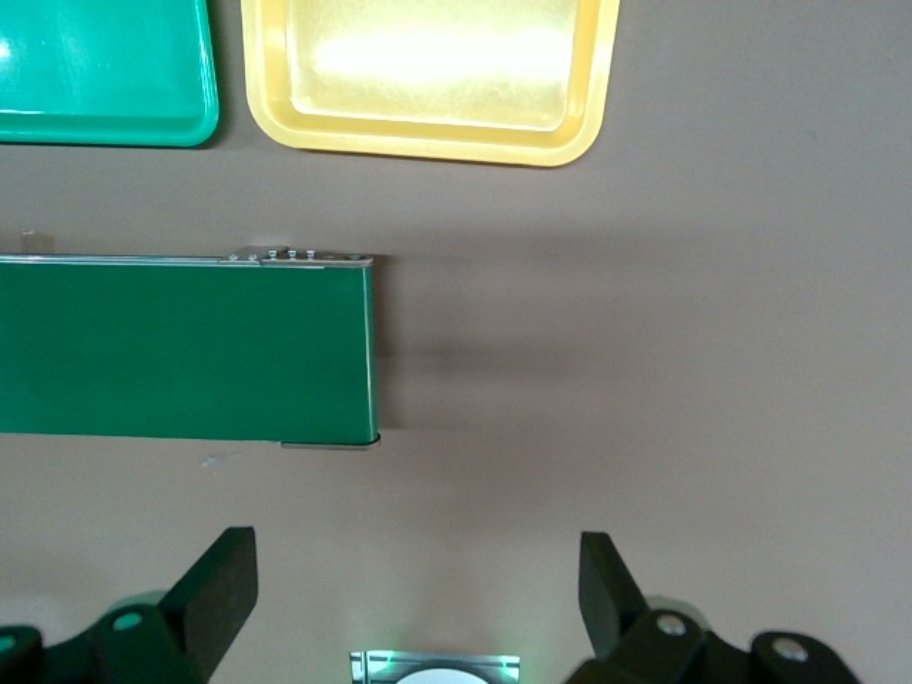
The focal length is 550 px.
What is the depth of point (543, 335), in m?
0.494
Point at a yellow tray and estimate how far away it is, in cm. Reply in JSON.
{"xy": [458, 79], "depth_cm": 42.3}
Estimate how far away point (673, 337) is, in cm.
49.0
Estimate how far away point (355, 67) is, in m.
0.423
